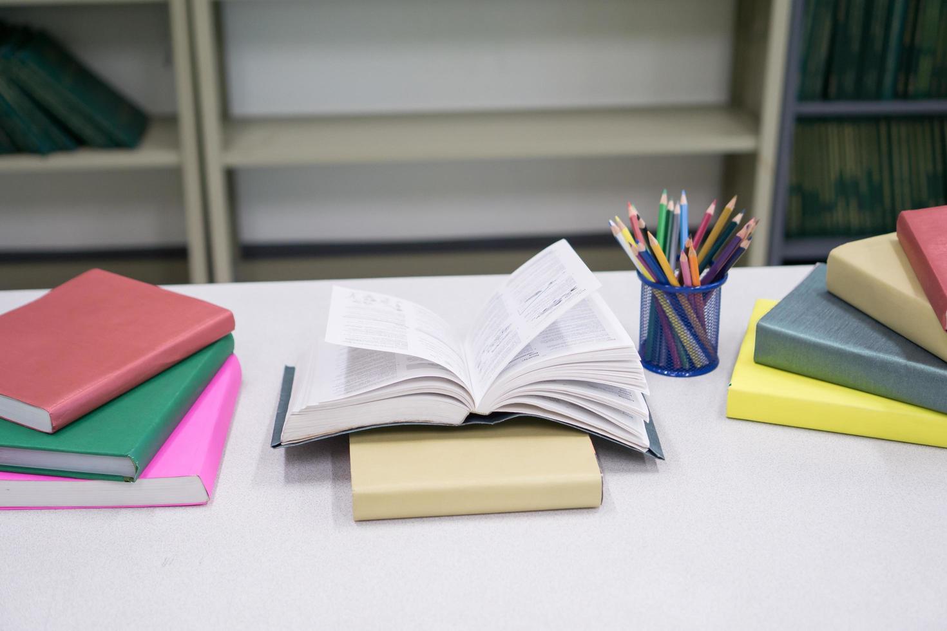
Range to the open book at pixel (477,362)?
Looks like 134 cm.
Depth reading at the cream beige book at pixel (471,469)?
Around 124 cm.
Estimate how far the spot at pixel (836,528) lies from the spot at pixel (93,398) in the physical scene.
Straight line: 69 cm.
